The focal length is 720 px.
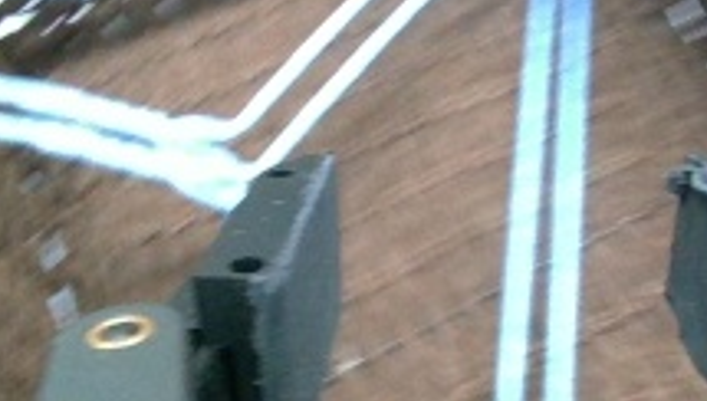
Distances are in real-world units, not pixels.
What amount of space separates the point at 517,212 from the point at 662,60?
91mm

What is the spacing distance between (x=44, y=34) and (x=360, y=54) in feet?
0.407

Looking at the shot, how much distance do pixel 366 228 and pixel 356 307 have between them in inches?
1.16

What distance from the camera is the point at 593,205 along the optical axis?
0.243 metres

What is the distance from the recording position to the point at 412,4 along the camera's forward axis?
302 mm

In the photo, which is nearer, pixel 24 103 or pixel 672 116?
pixel 672 116

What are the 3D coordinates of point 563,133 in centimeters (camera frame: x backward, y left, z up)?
(-26.0, -7.8, 2.5)

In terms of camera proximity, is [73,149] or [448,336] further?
[73,149]

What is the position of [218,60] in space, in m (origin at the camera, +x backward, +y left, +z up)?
(-0.298, 0.051, 0.054)

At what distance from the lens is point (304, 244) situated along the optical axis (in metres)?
0.090

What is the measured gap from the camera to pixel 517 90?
0.896 feet

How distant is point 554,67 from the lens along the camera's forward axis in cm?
27.6

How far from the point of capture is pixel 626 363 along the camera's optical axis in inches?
8.34

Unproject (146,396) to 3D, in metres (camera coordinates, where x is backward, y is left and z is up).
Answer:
(-0.068, 0.019, -0.018)

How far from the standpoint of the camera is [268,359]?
8.2 centimetres

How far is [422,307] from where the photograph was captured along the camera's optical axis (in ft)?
0.760

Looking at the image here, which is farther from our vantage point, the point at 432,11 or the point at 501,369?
the point at 432,11

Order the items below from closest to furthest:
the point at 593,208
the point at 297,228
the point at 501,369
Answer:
the point at 297,228 < the point at 501,369 < the point at 593,208

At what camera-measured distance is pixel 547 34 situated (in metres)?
0.284

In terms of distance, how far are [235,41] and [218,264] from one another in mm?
232

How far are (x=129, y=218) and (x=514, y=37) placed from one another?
160 mm

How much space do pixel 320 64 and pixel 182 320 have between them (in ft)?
0.723

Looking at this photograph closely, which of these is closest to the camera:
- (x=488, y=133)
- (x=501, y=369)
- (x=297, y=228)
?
(x=297, y=228)
